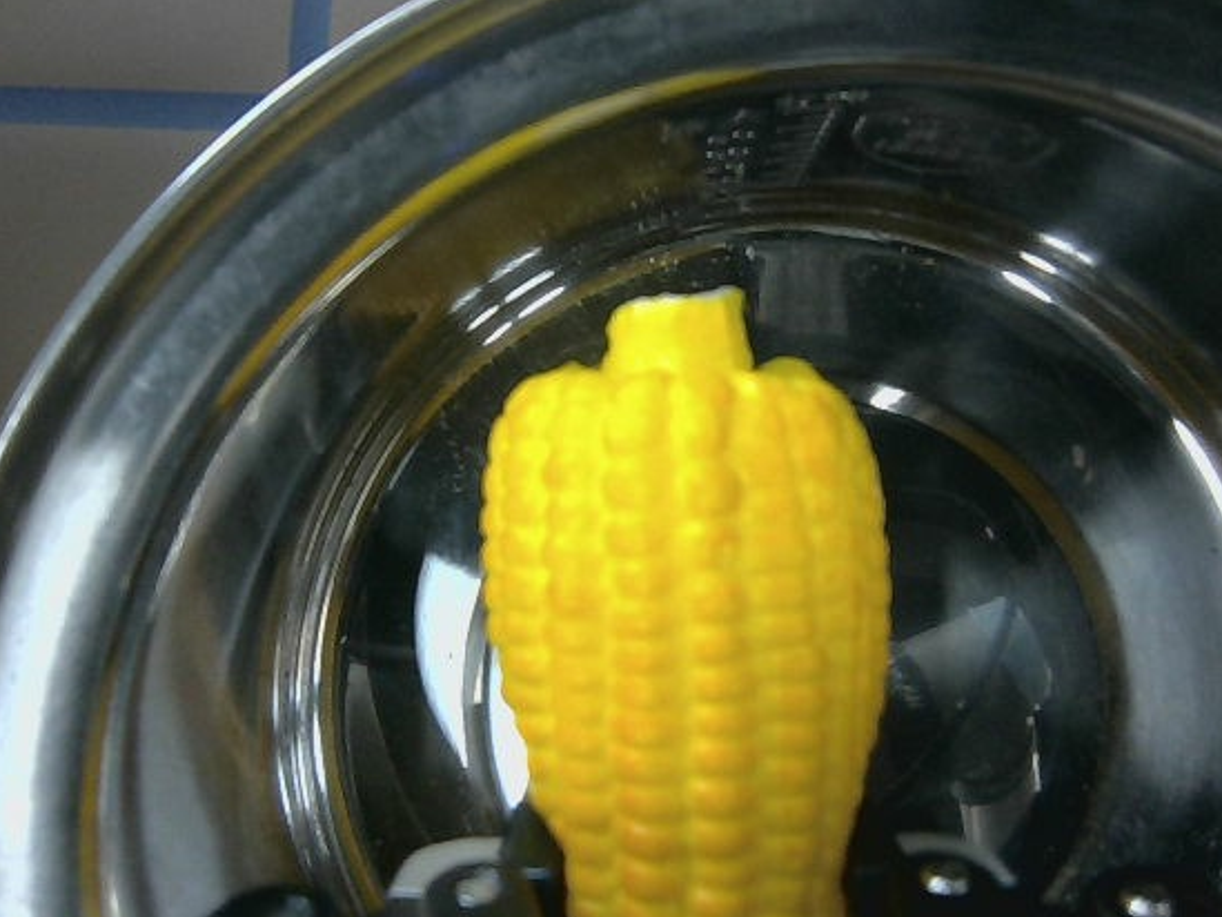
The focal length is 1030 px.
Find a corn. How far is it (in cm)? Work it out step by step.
Pixel: (684, 513)
Edges: (489, 629), (888, 616)
Size in the image = √((888 - 489)² + (629 - 616)²) = 399 px
Real size ≈ 5.0 cm
Depth = focal length × real size / size in the image = 1030 × 5.0 / 399 = 12.9 cm
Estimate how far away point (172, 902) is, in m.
0.15
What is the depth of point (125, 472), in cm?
13.6
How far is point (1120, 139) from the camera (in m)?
0.14
